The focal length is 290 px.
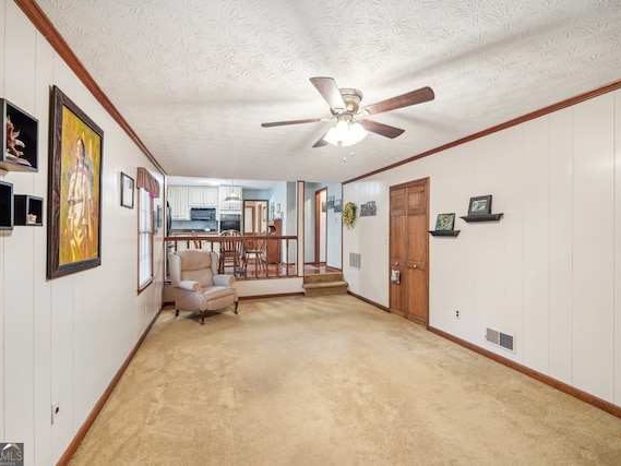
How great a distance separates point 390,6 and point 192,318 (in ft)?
14.7

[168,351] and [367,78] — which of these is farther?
[168,351]

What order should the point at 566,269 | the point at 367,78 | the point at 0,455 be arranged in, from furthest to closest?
1. the point at 566,269
2. the point at 367,78
3. the point at 0,455

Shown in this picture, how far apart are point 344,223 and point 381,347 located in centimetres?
333

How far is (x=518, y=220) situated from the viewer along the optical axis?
2899 mm

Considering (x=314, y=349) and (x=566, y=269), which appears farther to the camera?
(x=314, y=349)

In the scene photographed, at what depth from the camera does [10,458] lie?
1188 mm

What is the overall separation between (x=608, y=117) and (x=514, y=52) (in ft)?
3.74

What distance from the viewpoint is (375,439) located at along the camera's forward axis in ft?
6.20

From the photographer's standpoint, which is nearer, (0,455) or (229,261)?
(0,455)

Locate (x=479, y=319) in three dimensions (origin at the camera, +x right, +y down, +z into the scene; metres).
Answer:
(1.90, 0.97, 3.29)

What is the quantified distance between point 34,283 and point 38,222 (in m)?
0.30

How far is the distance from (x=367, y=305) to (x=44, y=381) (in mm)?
4685

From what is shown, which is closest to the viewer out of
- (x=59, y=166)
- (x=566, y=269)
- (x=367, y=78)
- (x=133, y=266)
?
(x=59, y=166)

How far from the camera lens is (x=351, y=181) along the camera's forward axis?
20.2 ft

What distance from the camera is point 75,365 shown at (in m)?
1.77

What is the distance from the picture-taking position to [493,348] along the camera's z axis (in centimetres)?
311

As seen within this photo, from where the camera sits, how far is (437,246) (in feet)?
12.9

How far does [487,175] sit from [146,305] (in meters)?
4.45

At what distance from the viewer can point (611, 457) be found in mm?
1791

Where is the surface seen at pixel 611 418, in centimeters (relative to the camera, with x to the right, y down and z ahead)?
(220, 136, 216)

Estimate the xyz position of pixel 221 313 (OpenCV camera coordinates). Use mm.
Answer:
(-1480, 1331, 4693)

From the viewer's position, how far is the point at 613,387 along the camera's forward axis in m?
2.21
